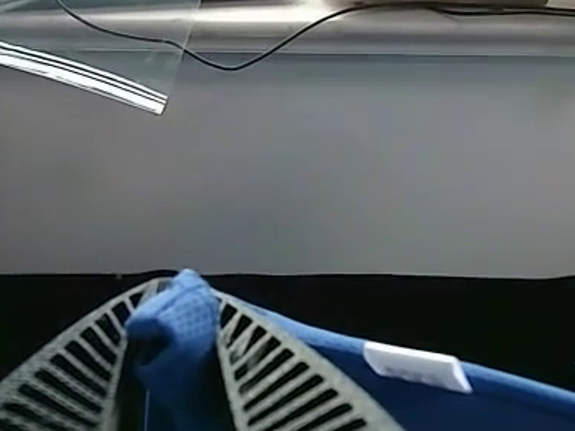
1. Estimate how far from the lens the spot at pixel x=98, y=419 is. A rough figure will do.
9cm
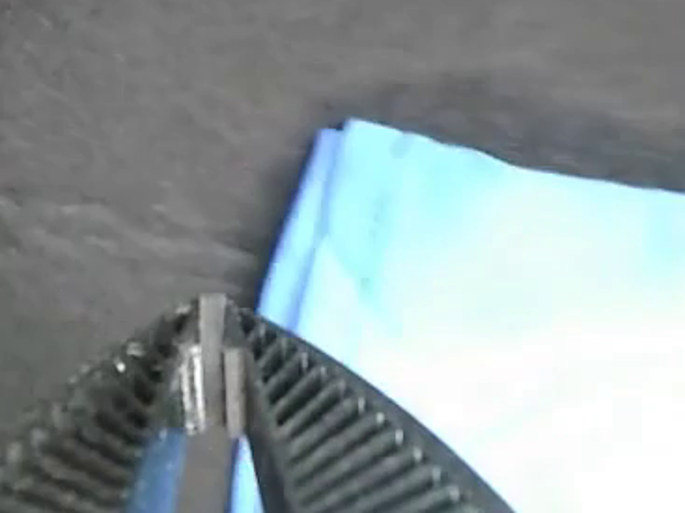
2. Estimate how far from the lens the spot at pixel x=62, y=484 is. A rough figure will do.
9cm
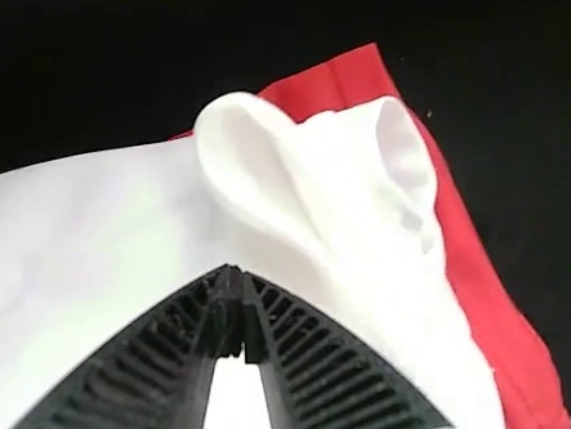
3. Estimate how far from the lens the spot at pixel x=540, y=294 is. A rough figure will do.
23cm
